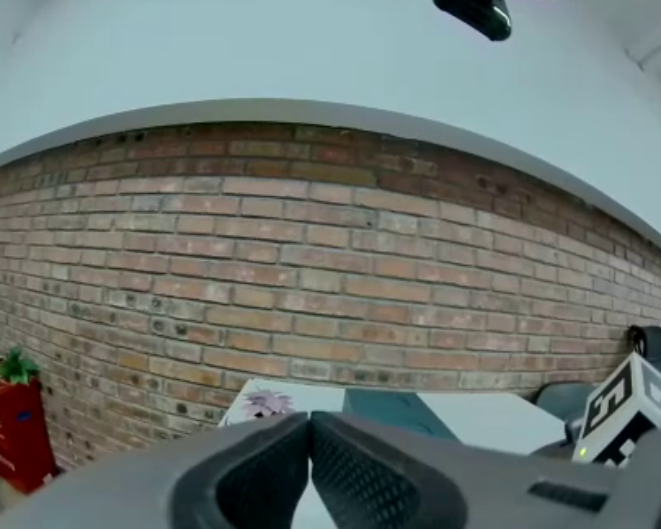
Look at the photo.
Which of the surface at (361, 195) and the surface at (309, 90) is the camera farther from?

The surface at (361, 195)

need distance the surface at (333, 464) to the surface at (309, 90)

64.6cm

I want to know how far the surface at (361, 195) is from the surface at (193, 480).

65.9cm

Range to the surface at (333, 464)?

8.0cm

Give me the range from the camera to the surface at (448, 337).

62.8cm

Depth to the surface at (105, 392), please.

53.3cm

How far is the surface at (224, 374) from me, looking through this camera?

57.4cm

